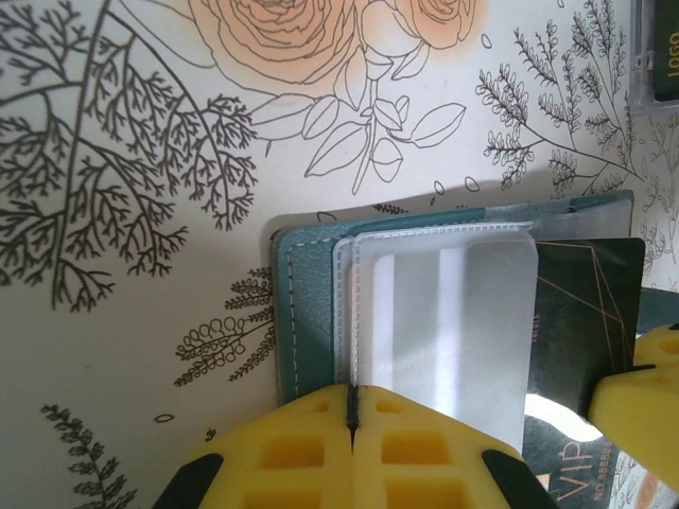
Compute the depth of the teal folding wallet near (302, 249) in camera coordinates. From the lens, the teal folding wallet near (302, 249) is about 8.4 cm away.
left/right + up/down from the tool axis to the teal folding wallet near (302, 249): Before approaching the teal folding wallet near (302, 249), the arm must first move 1.0 cm to the left and 3.6 cm up.
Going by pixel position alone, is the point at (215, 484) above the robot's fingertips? No.
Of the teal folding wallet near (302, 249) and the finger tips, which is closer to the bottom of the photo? The finger tips are nearer the bottom of the photo than the teal folding wallet near (302, 249).
